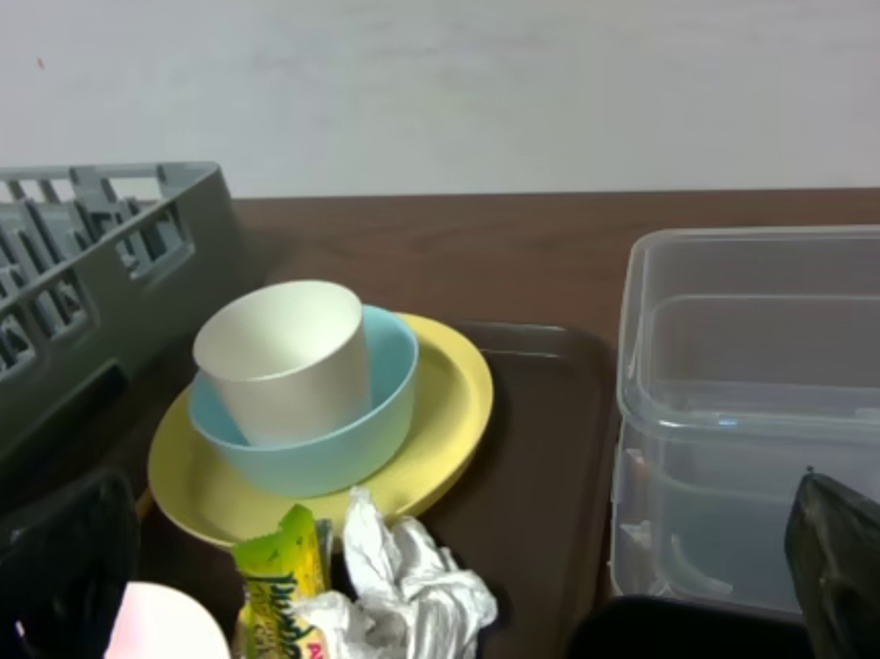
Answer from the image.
left or right for the light blue bowl @ (x=384, y=415)
Format: JSON Answer: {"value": "left"}
How much more forward travel do the fingers need to be level with the light blue bowl @ (x=384, y=415) (cm)? A rough figure will do. Format: JSON Answer: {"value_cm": 18}
